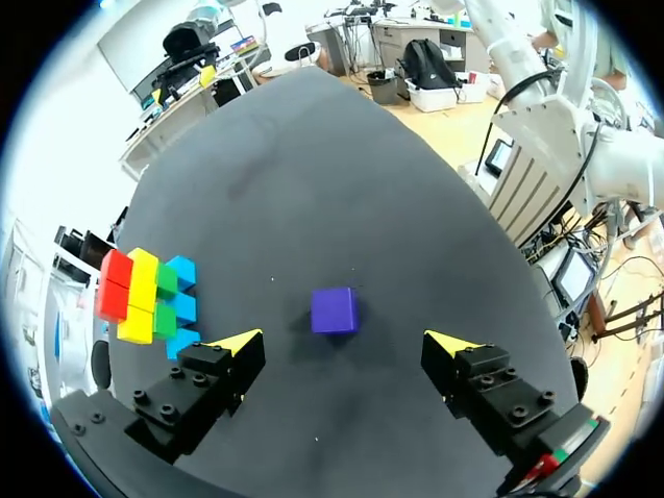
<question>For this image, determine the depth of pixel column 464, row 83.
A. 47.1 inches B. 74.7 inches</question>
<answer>A</answer>
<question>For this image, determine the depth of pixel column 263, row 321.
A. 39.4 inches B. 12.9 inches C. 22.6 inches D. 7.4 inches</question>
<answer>D</answer>
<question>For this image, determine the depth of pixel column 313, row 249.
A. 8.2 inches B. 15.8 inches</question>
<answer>A</answer>
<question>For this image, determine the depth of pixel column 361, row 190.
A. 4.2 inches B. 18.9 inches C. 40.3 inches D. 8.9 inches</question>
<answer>D</answer>
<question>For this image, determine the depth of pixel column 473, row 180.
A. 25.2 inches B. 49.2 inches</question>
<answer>A</answer>
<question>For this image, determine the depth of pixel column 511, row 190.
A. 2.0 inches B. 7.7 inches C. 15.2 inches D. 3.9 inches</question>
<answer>C</answer>
